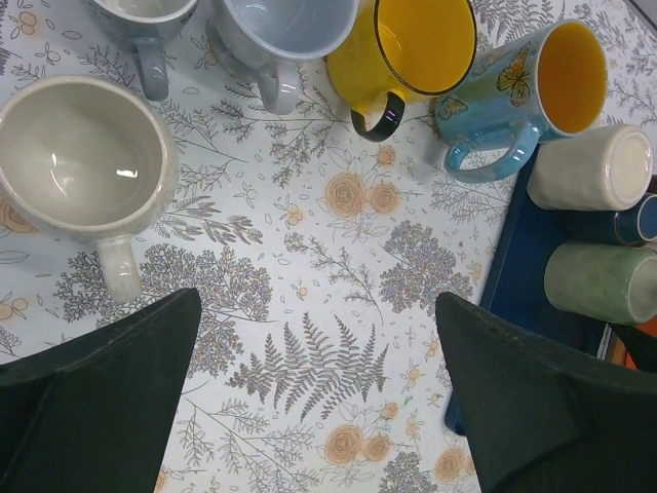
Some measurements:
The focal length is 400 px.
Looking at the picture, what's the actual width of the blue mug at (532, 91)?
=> 8.6 cm.
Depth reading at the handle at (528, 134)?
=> 30.2 cm.
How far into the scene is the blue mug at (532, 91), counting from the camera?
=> 28.6 cm.
